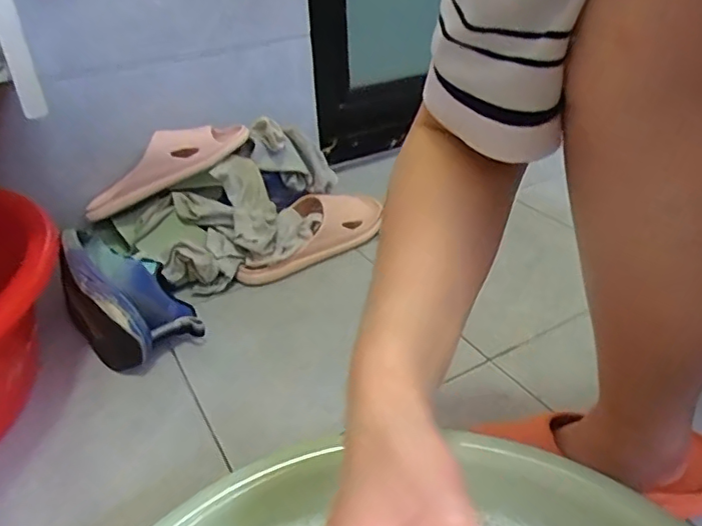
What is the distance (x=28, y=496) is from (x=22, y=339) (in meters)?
0.141

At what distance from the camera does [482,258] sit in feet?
1.147

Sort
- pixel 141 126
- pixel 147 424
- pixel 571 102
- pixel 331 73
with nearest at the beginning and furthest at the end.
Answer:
pixel 571 102
pixel 147 424
pixel 141 126
pixel 331 73

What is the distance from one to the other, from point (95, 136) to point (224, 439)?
50.1cm

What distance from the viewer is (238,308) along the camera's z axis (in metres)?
0.764

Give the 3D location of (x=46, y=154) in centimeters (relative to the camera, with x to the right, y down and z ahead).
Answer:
(-39.4, -14.1, 73.8)

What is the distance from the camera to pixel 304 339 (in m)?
0.703

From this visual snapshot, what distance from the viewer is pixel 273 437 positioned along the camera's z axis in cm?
55.6

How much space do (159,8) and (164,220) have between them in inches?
12.24

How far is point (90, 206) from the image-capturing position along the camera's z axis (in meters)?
0.844

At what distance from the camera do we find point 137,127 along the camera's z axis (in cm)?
90.4

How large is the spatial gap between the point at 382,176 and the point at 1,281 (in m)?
0.726

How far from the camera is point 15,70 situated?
0.449 metres

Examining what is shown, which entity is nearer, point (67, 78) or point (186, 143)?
point (67, 78)

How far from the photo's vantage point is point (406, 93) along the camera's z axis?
1274mm

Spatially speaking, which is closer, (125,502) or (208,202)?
(125,502)

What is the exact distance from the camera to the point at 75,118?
2.481 feet

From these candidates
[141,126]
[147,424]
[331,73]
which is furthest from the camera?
[331,73]

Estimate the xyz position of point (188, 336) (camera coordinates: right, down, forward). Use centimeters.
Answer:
(-19.4, 8.8, 68.1)

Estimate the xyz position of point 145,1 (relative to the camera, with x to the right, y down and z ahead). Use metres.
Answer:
(-0.290, -0.369, 0.805)

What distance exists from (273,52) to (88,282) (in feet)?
1.677

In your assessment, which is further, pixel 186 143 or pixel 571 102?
pixel 186 143

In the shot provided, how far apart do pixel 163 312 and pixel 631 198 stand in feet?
1.701
